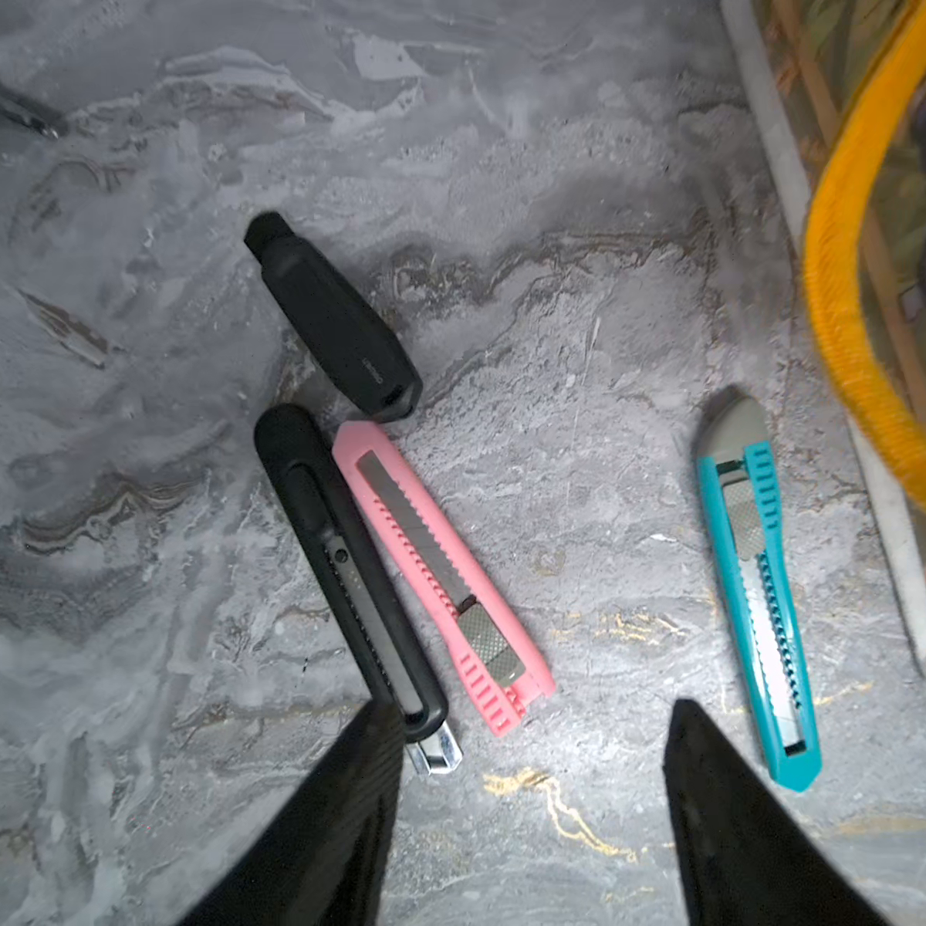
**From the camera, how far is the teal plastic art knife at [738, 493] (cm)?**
Estimated at 22.0 cm.

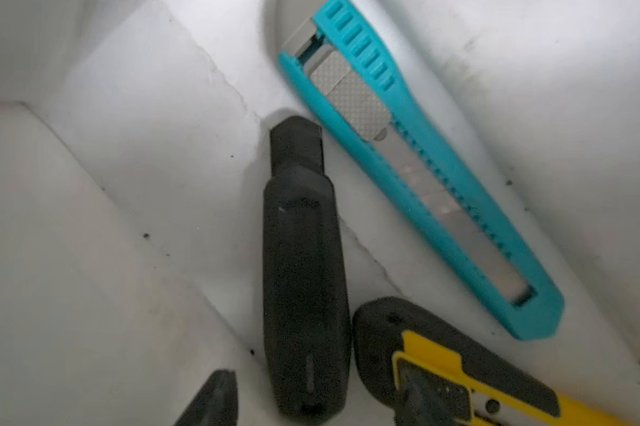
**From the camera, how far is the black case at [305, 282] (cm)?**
Estimated at 12.3 cm.

